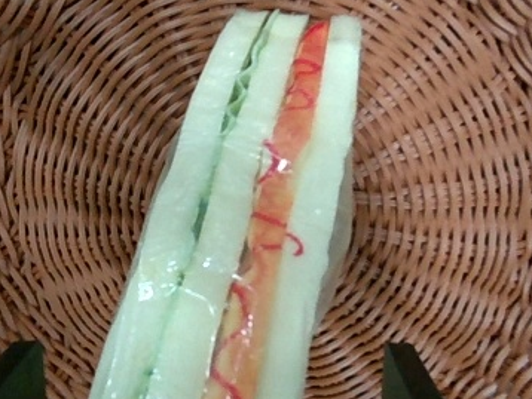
Q: The basket near x=525, y=100 left or right of gripper?
A: right
Q: Horizontal direction for moving the sandwich near x=235, y=263 to the basket near x=525, y=100? (left/right)
A: right
Q: quick depth q: does the basket near x=525, y=100 need to go farther from the cam or closer to the cam to get to the sandwich near x=235, y=263?
A: closer
Q: Looking from the sandwich near x=235, y=263 in the image, is the basket near x=525, y=100 up or down?
A: up
